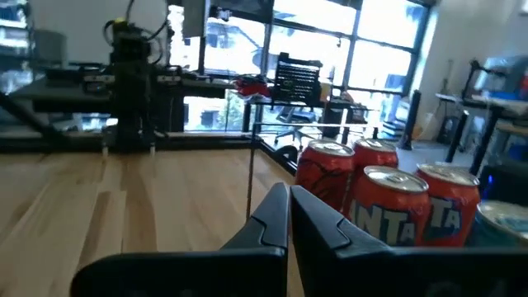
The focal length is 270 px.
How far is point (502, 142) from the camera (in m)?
2.688
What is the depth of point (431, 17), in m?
4.502
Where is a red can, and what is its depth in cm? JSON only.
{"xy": [325, 166], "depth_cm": 28.5}
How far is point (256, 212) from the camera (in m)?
0.077
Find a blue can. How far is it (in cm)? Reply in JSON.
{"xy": [499, 230], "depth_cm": 14.8}
